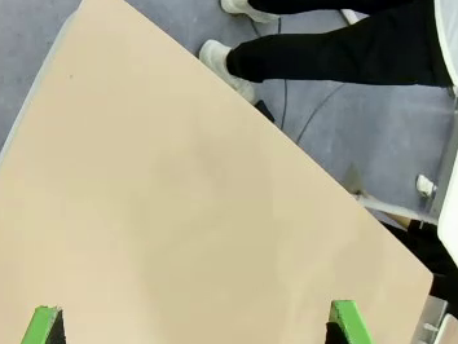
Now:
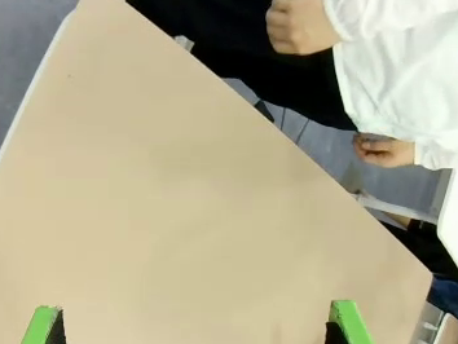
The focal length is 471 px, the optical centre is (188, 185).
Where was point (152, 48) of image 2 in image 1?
[154, 50]
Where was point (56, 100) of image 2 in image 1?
[57, 100]
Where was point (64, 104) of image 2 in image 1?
[65, 104]
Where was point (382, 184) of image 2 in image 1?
[382, 184]
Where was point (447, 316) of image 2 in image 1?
[447, 317]
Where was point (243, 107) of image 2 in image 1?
[244, 108]
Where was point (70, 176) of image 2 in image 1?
[71, 176]
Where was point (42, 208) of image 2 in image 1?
[43, 208]
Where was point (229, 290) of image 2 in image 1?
[230, 290]
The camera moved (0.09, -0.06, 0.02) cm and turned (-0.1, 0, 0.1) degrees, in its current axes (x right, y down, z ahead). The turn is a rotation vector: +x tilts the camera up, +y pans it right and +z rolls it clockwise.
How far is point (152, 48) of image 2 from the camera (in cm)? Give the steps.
In image 1: (154, 50)
Lens distortion: too large to triangulate
Estimated depth ≈ 44.3 cm
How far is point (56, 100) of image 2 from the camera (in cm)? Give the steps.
In image 1: (57, 100)
Lens distortion: too large to triangulate
Estimated depth ≈ 38.6 cm
